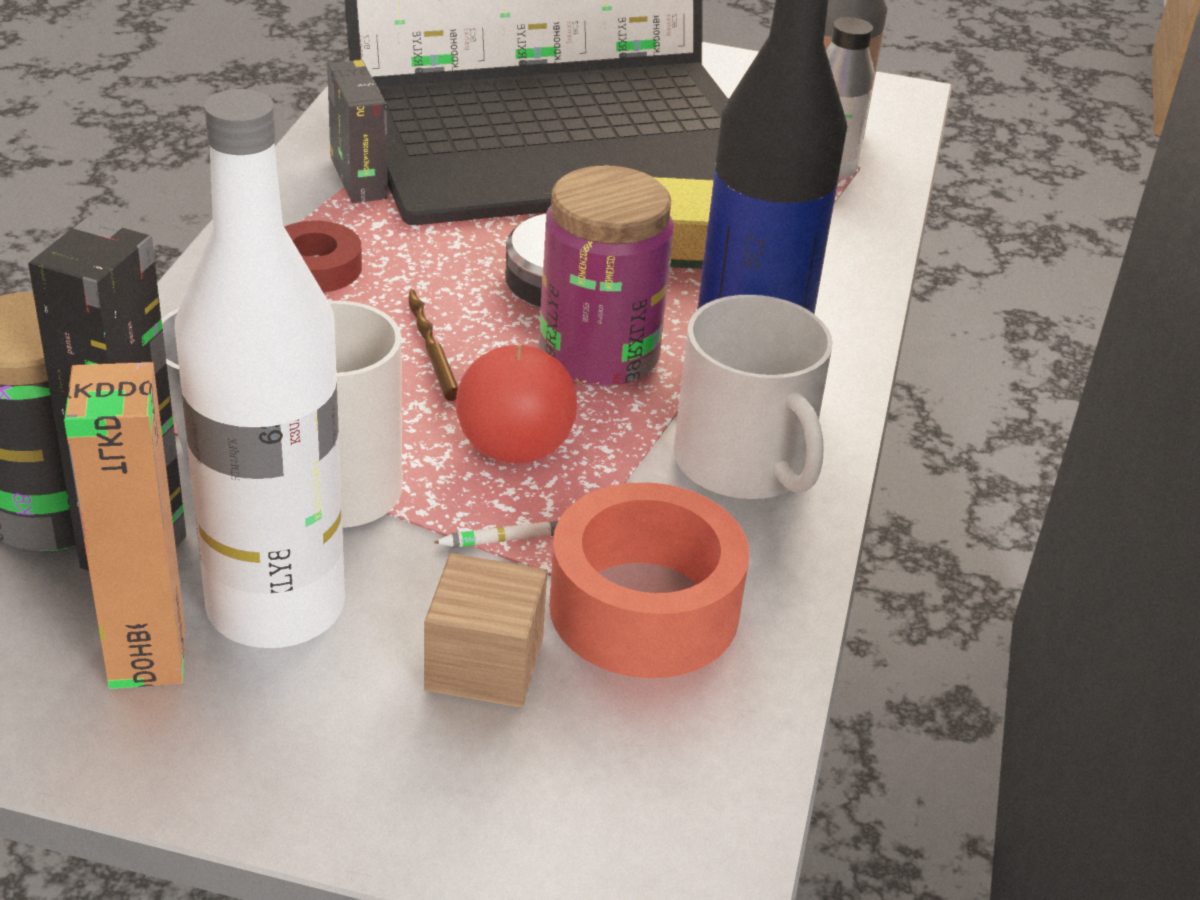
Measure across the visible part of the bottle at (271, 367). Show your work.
Real size ≈ 7.4 cm
Endpoints: (179, 371), (335, 365)
Apparent size = sqrt((335 - 179)^2 + (371 - 365)^2) = 156 px
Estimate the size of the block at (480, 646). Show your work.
Real size ≈ 7.2 cm
Endpoints: (472, 698), (495, 561)
Apparent size = sqrt((495 - 472)^2 + (698 - 561)^2) = 139 px
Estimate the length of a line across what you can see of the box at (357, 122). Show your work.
Real size ≈ 10.5 cm
Endpoints: (355, 61), (361, 201)
Apparent size = sqrt((361 - 355)^2 + (201 - 61)^2) = 140 px
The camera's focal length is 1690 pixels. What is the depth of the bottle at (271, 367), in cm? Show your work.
Depth = focal length * real size / apparent size = 1690 * 7.4 / 156 = 80.2 cm
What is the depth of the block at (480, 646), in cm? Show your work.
Depth = focal length * real size / apparent size = 1690 * 7.2 / 139 = 87.5 cm
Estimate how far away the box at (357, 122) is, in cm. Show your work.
Depth = focal length * real size / apparent size = 1690 * 10.5 / 140 = 126.8 cm
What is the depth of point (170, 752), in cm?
84.2
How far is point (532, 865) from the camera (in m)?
0.803
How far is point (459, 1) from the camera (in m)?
1.384
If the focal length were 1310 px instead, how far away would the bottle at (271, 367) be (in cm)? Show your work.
Depth = focal length * real size / apparent size = 1310 * 7.4 / 156 = 62.1 cm
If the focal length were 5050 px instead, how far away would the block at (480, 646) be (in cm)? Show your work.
Depth = focal length * real size / apparent size = 5050 * 7.2 / 139 = 261.6 cm
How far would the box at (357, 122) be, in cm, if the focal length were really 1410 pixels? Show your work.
Depth = focal length * real size / apparent size = 1410 * 10.5 / 140 = 105.8 cm
